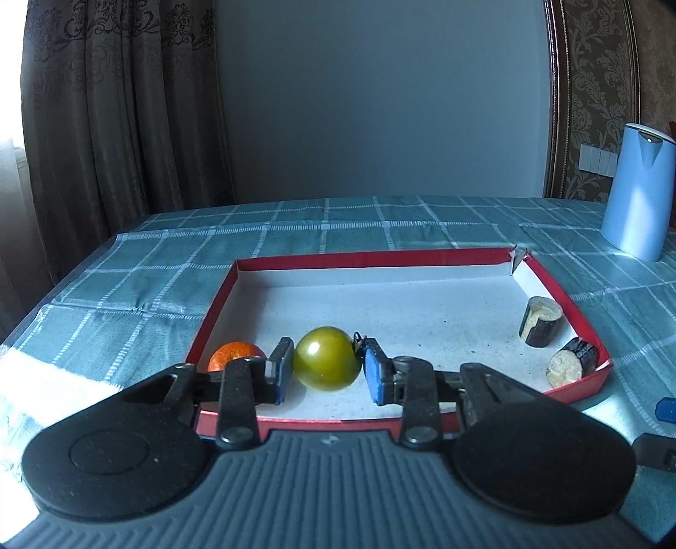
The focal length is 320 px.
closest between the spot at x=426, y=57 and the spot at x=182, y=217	The spot at x=182, y=217.
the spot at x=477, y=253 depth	320 millimetres.
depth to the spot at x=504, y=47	751 millimetres.
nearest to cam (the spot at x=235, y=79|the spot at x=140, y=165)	The spot at x=140, y=165.
